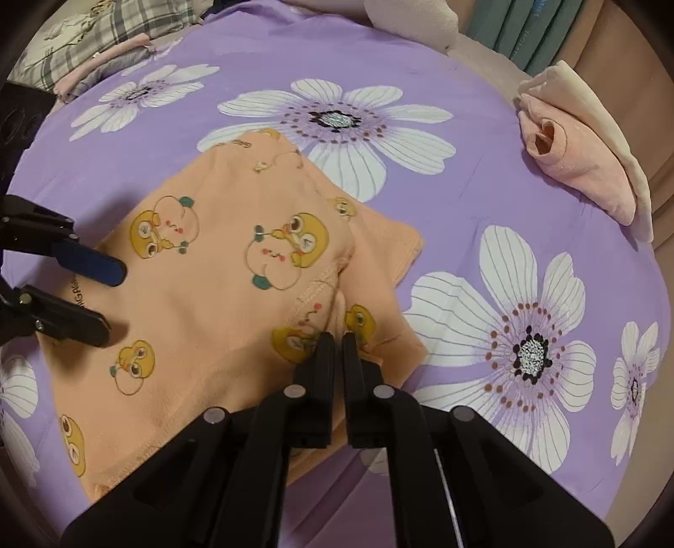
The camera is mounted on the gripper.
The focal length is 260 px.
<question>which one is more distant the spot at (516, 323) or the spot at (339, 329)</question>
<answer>the spot at (516, 323)</answer>
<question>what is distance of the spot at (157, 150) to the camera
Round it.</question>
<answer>19 cm</answer>
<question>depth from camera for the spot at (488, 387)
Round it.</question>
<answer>14 cm</answer>
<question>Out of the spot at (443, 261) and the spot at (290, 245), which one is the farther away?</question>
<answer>the spot at (443, 261)</answer>
